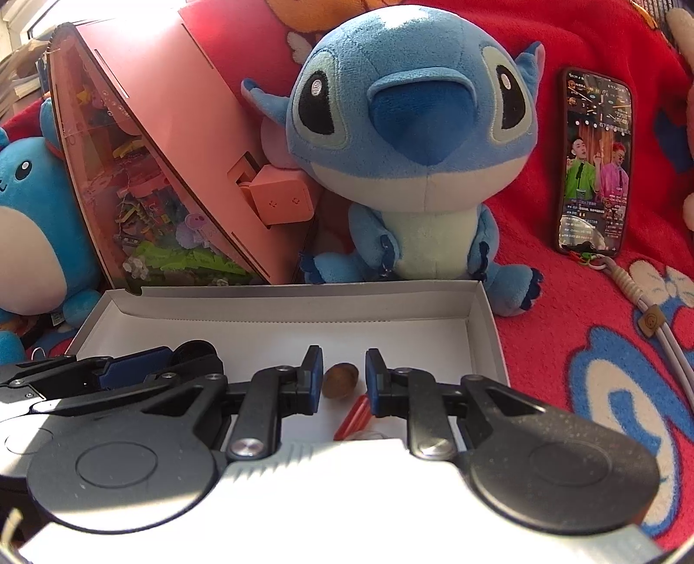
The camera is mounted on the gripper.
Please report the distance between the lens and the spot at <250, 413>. 6.9 cm
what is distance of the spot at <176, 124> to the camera 15.7 cm
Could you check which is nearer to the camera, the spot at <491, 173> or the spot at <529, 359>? the spot at <491, 173>
